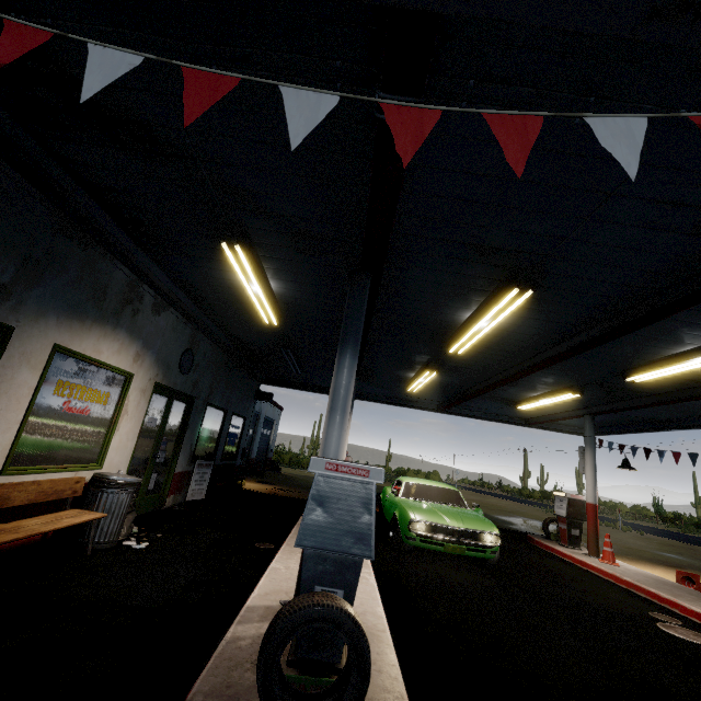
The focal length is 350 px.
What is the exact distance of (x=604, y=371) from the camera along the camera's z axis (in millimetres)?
7414

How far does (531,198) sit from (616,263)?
1.54 meters

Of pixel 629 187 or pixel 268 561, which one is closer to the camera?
pixel 629 187

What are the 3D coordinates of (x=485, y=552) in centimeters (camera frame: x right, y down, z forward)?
(263, 393, 681)

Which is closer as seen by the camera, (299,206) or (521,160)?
(521,160)

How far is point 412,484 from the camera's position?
891 cm

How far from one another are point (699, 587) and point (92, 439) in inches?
504

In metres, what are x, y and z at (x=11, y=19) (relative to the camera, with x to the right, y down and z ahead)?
(-1.78, -1.74, 1.84)

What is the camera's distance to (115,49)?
1.80 metres

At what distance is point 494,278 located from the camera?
4.64m

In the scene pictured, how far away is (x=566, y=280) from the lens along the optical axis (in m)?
4.42

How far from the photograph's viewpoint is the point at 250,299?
6680 mm

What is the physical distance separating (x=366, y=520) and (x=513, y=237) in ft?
10.6

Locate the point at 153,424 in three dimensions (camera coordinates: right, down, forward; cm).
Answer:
(-398, 150, 710)

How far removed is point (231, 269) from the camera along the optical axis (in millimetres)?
5609

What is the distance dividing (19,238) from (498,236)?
5136mm

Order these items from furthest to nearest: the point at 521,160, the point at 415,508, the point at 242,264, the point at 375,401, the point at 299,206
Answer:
the point at 375,401 → the point at 415,508 → the point at 242,264 → the point at 299,206 → the point at 521,160

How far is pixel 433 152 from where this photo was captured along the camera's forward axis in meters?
2.94

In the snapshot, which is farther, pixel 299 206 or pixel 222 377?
pixel 222 377

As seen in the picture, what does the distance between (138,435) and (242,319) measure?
305 centimetres

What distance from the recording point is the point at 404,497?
8508 millimetres

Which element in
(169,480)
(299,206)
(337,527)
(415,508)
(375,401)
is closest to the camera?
(337,527)

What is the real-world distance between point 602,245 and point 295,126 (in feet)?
11.7
